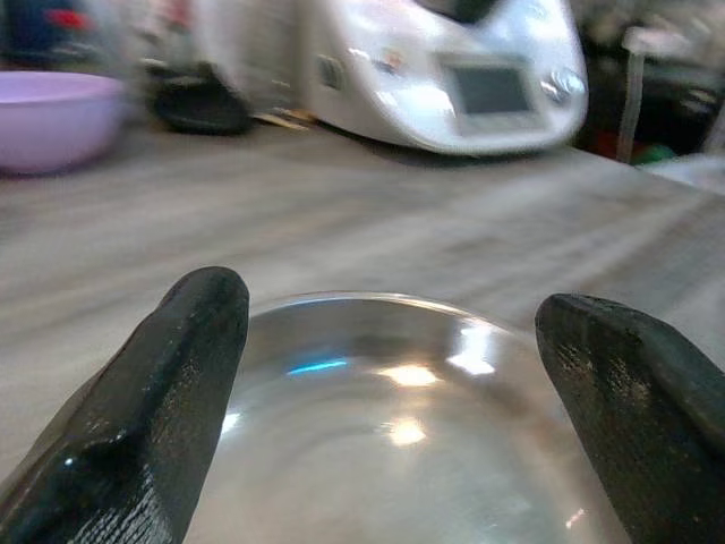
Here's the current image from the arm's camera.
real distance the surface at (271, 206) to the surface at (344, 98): 19cm
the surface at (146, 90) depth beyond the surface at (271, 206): 16cm
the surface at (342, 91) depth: 46cm
